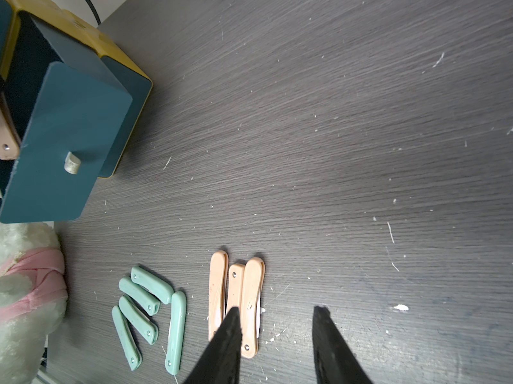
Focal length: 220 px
Input: What's the straight-line gap from fingertip to the peach-pink group at (217, 286) (centimeters)? Roughly is fine. Answer in a sentence.
Output: The gap from the gripper tips to the peach-pink group at (217, 286) is around 19 cm.
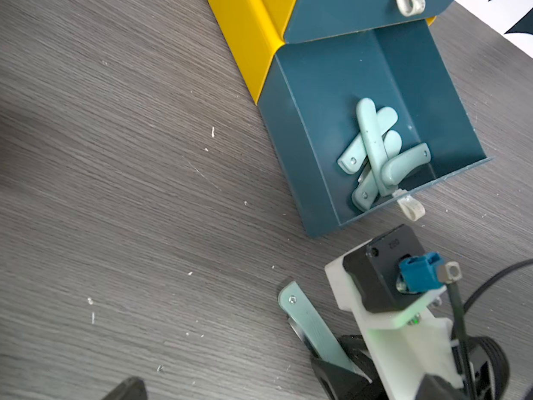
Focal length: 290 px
Input: What's the straight-line gap from fingertip to the blue connector (centimeters)? Roughly is fine. Answer in a sentence.
Output: The gap from the gripper tips to the blue connector is around 8 cm.
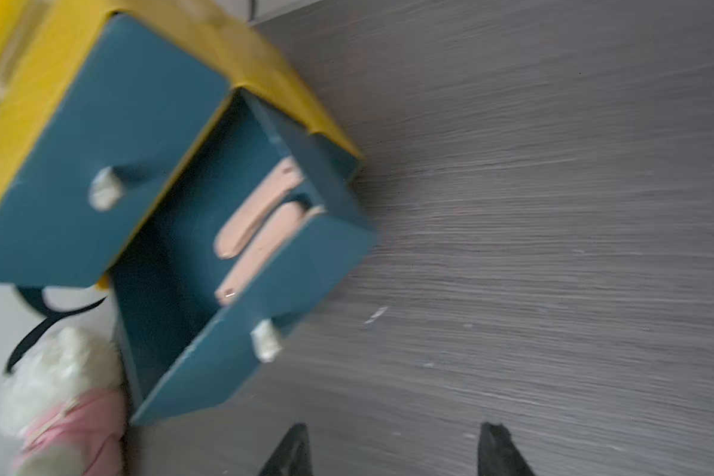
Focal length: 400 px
Input: What's the straight-line gap from fingertip to the open drawer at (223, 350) (centimeters)? Roughly is fine. Answer in a sentence.
Output: The gap from the gripper tips to the open drawer is around 19 cm.
